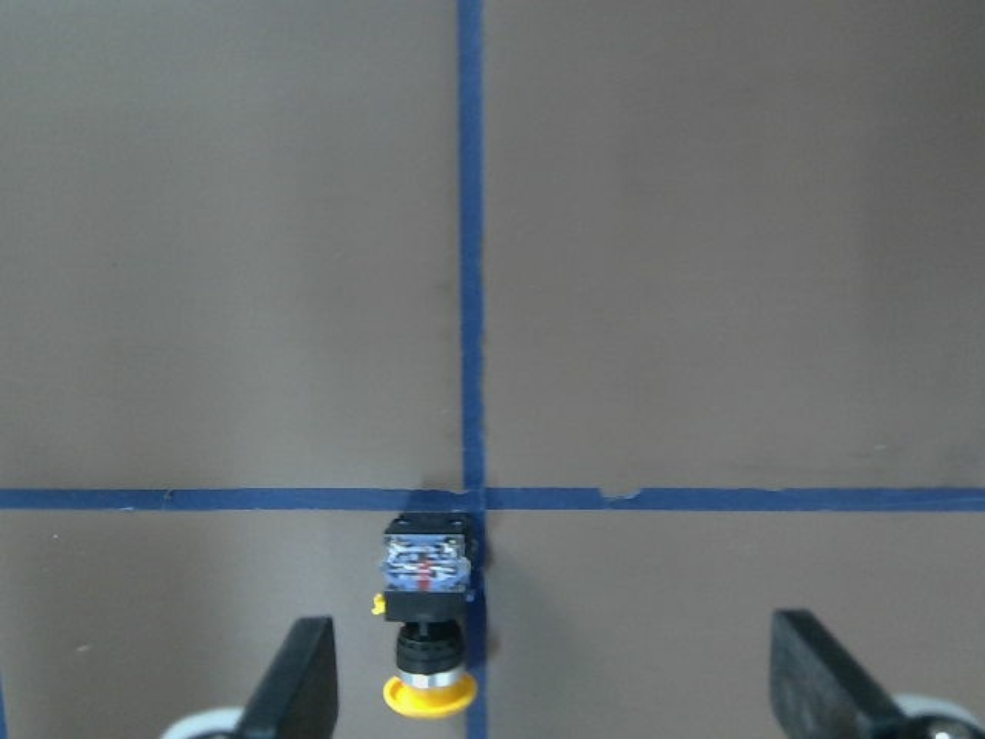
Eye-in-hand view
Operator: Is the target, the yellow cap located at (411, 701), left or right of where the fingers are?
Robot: left
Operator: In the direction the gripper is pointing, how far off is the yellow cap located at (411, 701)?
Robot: ~160 mm
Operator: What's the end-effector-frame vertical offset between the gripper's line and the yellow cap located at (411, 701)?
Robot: 112 mm down
